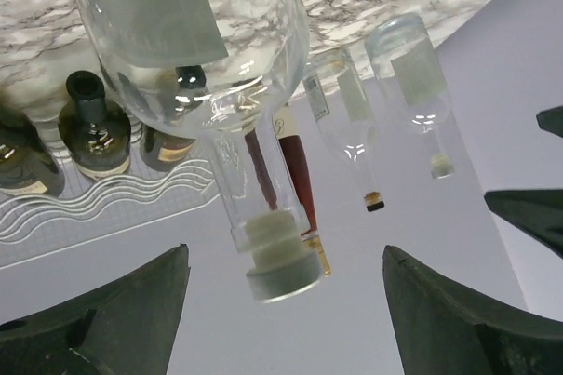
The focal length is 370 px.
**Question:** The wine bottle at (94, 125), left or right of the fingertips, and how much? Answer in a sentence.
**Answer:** Relative to the jaws, the side-to-side position of the wine bottle at (94, 125) is 8.2 inches to the left.

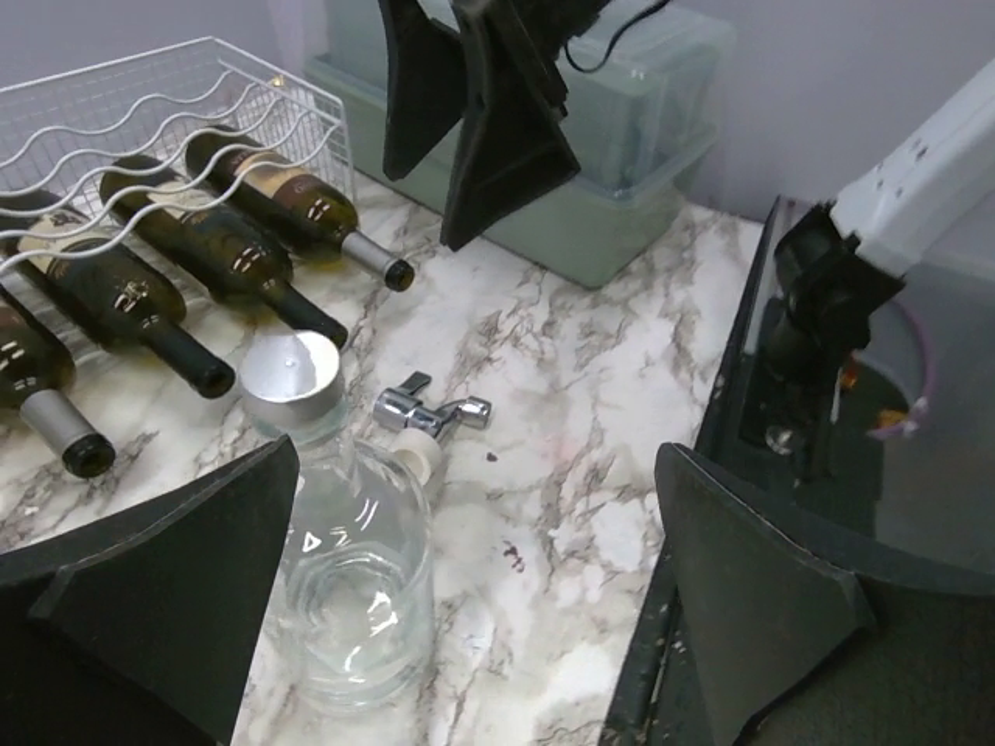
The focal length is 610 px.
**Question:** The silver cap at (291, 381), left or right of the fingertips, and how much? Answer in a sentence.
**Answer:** Relative to the jaws, the side-to-side position of the silver cap at (291, 381) is 2.4 inches to the left.

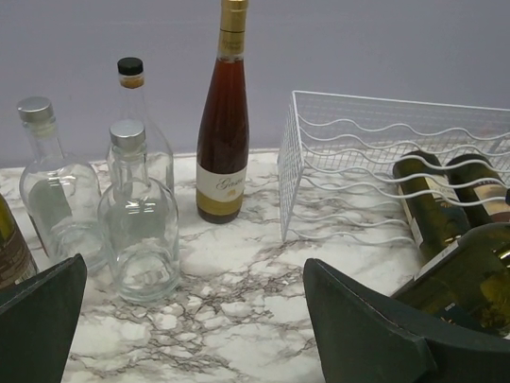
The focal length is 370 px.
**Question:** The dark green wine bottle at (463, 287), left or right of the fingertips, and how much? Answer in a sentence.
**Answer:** Relative to the jaws, the side-to-side position of the dark green wine bottle at (463, 287) is 7.8 inches to the right.

